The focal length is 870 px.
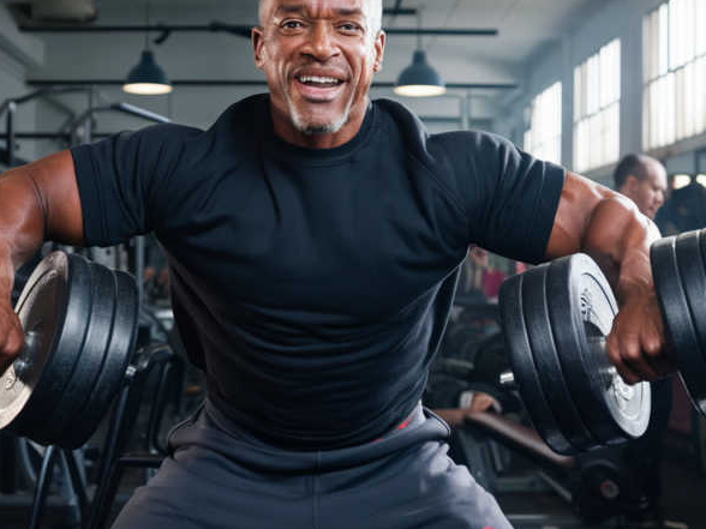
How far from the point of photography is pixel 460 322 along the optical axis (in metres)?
4.55

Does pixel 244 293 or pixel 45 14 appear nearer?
pixel 244 293

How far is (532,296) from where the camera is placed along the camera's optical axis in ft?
3.66

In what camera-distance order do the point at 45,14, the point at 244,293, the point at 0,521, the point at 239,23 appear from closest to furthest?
the point at 244,293 < the point at 0,521 < the point at 45,14 < the point at 239,23

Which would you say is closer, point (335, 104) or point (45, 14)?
point (335, 104)

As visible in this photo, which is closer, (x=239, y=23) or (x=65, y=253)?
(x=65, y=253)

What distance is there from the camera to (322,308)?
1.13m

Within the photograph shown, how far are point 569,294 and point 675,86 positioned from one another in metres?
5.07

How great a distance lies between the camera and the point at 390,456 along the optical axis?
120 centimetres

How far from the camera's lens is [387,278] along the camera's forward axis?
1149 millimetres

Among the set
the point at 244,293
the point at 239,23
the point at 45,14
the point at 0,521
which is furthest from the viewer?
the point at 239,23

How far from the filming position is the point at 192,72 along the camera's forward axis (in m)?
10.1

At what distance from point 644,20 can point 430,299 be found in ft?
18.5

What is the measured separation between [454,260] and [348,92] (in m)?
0.27

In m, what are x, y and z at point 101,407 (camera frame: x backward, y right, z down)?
(-1.11, -0.32, 0.18)

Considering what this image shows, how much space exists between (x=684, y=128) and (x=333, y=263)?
4.89 meters

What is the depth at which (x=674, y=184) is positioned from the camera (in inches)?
207

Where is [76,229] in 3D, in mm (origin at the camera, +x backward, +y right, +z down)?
(-1137, -364, -46)

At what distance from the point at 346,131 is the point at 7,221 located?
46cm

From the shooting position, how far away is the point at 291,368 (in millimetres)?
1150

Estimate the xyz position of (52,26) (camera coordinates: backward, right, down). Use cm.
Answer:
(-891, -310, -245)

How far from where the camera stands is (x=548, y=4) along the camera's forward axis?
7.82 metres

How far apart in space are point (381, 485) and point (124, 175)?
534 millimetres
